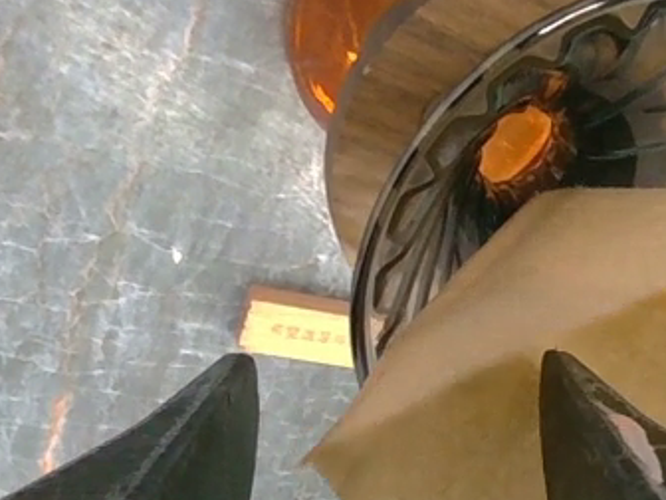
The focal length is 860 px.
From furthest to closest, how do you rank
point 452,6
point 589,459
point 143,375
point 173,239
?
point 143,375
point 173,239
point 452,6
point 589,459

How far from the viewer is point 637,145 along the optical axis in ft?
0.64

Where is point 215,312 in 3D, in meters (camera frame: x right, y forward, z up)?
(-0.048, 0.363, -0.026)

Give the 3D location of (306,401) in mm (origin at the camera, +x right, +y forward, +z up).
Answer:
(-11, 391, -69)

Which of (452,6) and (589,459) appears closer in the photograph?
(589,459)

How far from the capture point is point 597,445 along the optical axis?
0.323ft

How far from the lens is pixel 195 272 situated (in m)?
0.35

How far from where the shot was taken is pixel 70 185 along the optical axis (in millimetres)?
330

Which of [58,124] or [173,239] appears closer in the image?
[58,124]

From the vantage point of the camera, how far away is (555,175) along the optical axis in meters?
0.21

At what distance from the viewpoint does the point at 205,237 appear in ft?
1.14

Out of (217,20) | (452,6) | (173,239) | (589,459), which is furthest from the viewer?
(173,239)

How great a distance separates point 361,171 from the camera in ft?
0.62

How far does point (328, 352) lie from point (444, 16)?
0.685 feet

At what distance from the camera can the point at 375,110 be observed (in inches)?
7.26

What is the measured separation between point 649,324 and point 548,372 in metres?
0.03

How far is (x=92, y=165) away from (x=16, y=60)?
45 mm

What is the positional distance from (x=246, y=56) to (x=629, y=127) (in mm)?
165

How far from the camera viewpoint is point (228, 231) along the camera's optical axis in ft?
1.14

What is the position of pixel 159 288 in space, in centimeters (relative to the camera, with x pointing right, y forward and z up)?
(-6.9, 35.4, -1.6)

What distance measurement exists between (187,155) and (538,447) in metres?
0.22

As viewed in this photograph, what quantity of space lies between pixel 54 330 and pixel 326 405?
0.12m
